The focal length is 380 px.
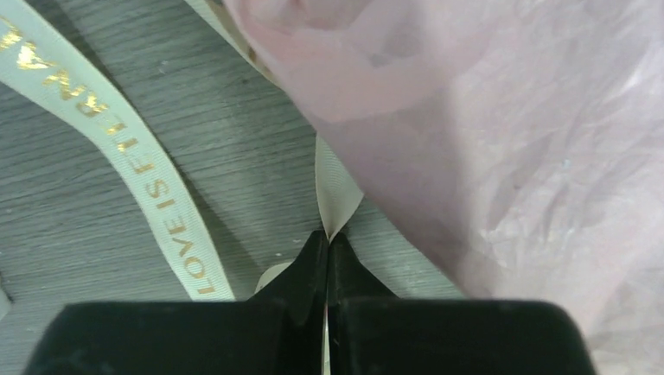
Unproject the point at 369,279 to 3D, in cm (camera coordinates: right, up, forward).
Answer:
(1.0, -2.3, 9.4)

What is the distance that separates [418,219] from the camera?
0.079 m

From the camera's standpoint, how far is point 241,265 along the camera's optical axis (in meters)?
0.167

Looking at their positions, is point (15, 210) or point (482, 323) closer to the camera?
point (482, 323)

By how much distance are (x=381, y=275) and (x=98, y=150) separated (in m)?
0.123

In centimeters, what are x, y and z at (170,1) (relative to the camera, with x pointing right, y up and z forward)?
(-4.6, 5.4, 10.8)

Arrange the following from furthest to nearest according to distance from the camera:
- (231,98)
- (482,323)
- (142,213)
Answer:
(142,213)
(231,98)
(482,323)

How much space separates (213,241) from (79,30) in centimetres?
8.9

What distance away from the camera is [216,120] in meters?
0.128

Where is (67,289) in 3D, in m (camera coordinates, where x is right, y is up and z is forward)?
(-0.135, -0.052, 0.189)

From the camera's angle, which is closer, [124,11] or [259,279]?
[124,11]

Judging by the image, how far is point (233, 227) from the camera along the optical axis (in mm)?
155

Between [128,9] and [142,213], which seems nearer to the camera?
[128,9]

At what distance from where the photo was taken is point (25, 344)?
222mm

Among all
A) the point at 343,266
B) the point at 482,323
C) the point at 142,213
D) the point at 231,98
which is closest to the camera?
the point at 482,323

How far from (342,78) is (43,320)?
0.233 metres

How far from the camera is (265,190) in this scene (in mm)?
143

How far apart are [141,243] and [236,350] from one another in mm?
155

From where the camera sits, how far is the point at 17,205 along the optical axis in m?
0.159

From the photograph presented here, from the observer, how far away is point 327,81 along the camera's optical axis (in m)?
0.070

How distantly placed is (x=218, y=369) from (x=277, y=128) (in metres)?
0.104

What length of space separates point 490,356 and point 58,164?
167mm

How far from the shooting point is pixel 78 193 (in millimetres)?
152
